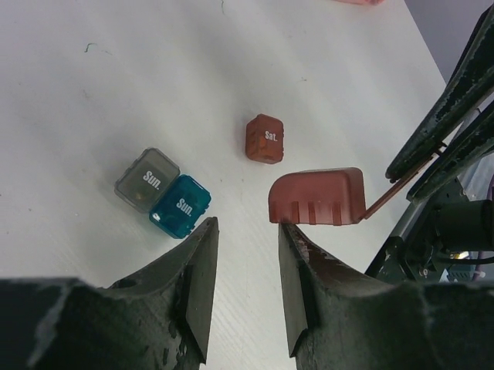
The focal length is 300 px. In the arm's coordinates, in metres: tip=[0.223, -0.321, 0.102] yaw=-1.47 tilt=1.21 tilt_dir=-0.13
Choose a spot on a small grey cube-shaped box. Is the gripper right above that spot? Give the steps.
Small grey cube-shaped box: pixel (147, 180)
Spot straight below the gripper: (246, 223)
Gap right in the image ≈ -0.036 m
Gap up in the image ≈ 0.034 m
Image right, in the arm's axes = (cos(yaw), sin(yaw)) = (cos(-1.47), sin(-1.47)) = (0.101, -0.995)
Image up, in the arm's axes = (-sin(yaw), cos(yaw)) = (0.995, 0.101)
Move = gap right × image right + gap up × image up = -0.036 × (0.101, -0.995) + 0.034 × (0.995, 0.101) = (0.030, 0.039) m
Goal = tip + move = (0.223, -0.321) + (0.030, 0.039) = (0.253, -0.282) m
Length of the move = √(0.030² + 0.039²) = 0.049 m
Lined up (within 0.02 m)? 0.049 ≥ 0.02, so no
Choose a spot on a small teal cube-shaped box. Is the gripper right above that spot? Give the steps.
Small teal cube-shaped box: pixel (186, 200)
Spot straight below the gripper: (246, 223)
Gap right in the image ≈ -0.009 m
Gap up in the image ≈ 0.023 m
Image right, in the arm's axes = (cos(yaw), sin(yaw)) = (cos(-1.47), sin(-1.47)) = (0.101, -0.995)
Image up, in the arm's axes = (-sin(yaw), cos(yaw)) = (0.995, 0.101)
Move = gap right × image right + gap up × image up = -0.009 × (0.101, -0.995) + 0.023 × (0.995, 0.101) = (0.022, 0.011) m
Goal = tip + move = (0.223, -0.321) + (0.022, 0.011) = (0.245, -0.310) m
Length of the move = √(0.022² + 0.011²) = 0.025 m
Lined up (within 0.02 m)? 0.025 ≥ 0.02, so no
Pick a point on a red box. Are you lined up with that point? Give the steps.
Red box: pixel (265, 129)
Spot straight below the gripper: (246, 223)
Gap right in the image ≈ 0.057 m
Gap up in the image ≈ 0.092 m
Image right, in the arm's axes = (cos(yaw), sin(yaw)) = (cos(-1.47), sin(-1.47)) = (0.101, -0.995)
Image up, in the arm's axes = (-sin(yaw), cos(yaw)) = (0.995, 0.101)
Move = gap right × image right + gap up × image up = 0.057 × (0.101, -0.995) + 0.092 × (0.995, 0.101) = (0.097, -0.047) m
Goal = tip + move = (0.223, -0.321) + (0.097, -0.047) = (0.320, -0.368) m
Length of the move = √(0.097² + (-0.047)²) = 0.108 m
Lined up (within 0.02 m)? 0.108 ≥ 0.02, so no
